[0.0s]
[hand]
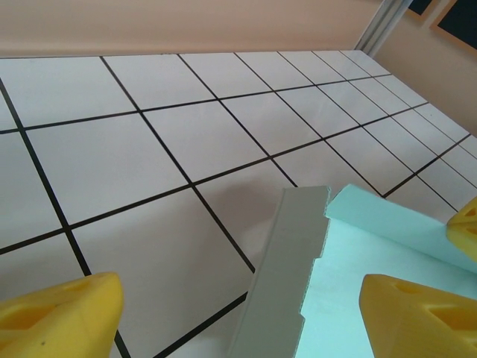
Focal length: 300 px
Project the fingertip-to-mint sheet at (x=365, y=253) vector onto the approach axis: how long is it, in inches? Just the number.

3.8

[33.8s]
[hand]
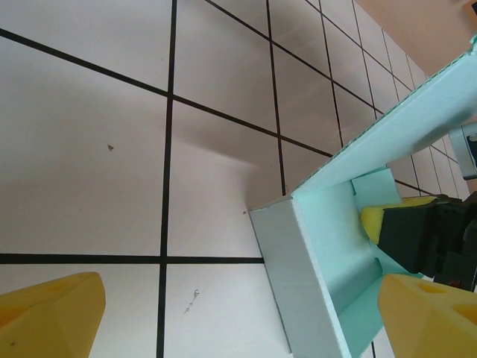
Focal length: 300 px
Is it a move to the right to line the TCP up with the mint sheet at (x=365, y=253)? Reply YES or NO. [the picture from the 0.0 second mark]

YES.

